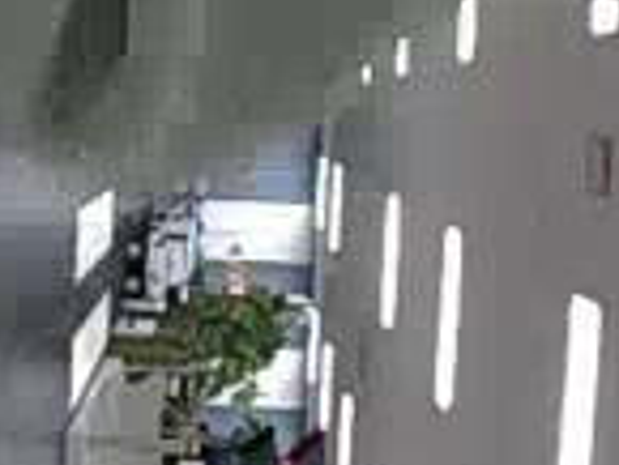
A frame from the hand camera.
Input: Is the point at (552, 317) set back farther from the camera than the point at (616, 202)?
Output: Yes
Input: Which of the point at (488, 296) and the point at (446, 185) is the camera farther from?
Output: The point at (446, 185)
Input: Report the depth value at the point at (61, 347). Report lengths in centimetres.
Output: Approx. 621 centimeters
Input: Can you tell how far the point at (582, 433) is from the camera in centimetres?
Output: Approx. 424 centimeters
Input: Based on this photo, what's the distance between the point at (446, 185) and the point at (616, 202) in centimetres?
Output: Approx. 309 centimeters
